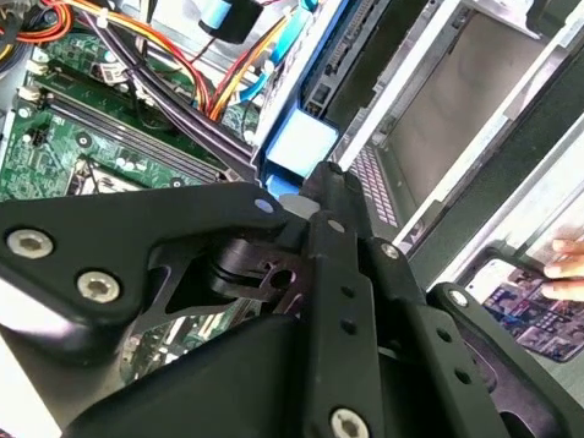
Between the spot at [408, 207] and the spot at [358, 288], the one more in the foreground is the spot at [358, 288].
The 3D distance between the spot at [494, 383] and the spot at [522, 379] comes to 0.8 cm.
From the lens, the spot at [130, 401] is about 6.2 cm away.
The estimated depth of the spot at [37, 426] from the camera is 6.8 cm.
The spot at [320, 193] lies at roughly 14.8 cm from the camera.
